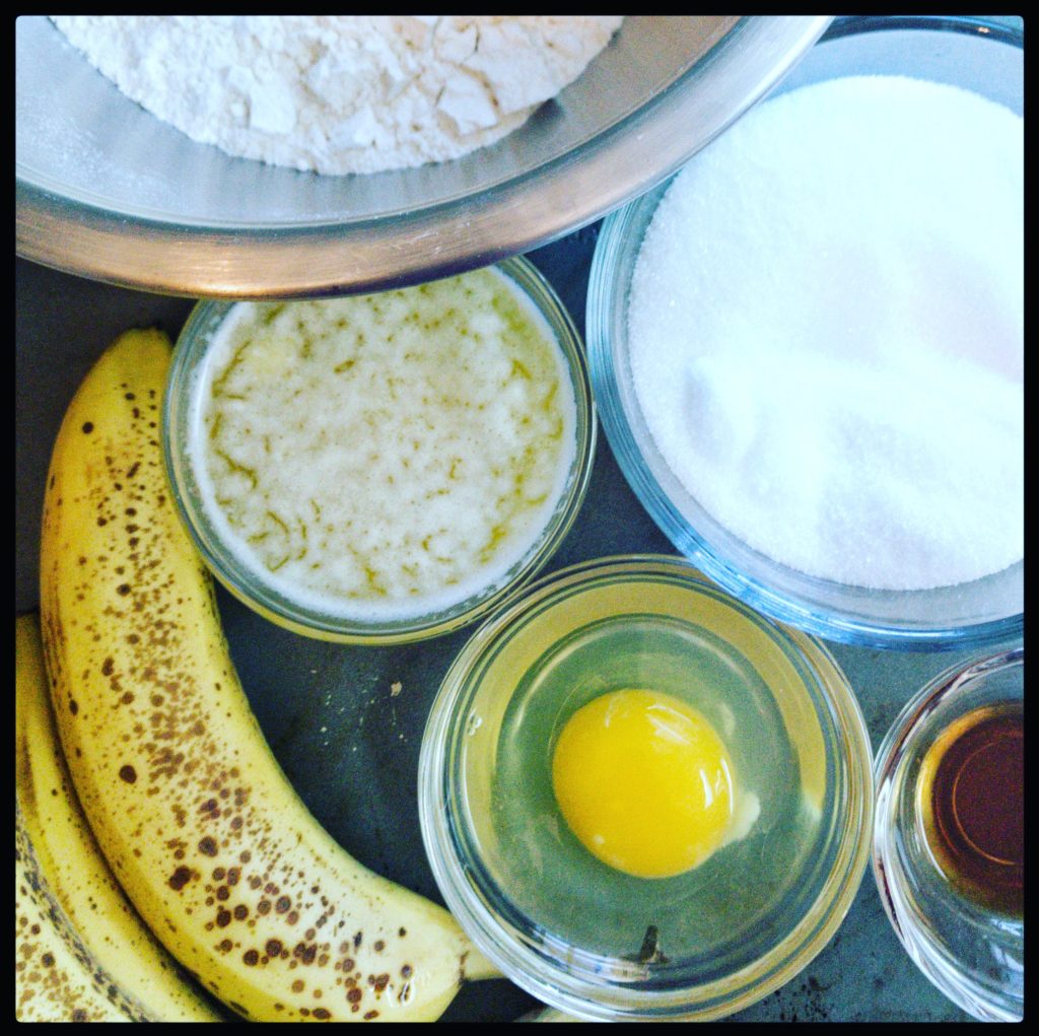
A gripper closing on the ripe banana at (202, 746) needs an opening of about 4 centimeters.
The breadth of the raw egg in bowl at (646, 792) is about 10 centimeters.
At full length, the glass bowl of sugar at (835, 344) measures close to 13 centimeters.
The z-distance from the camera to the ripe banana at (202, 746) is 33 centimeters.
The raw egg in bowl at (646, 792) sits 32 centimeters from the camera.
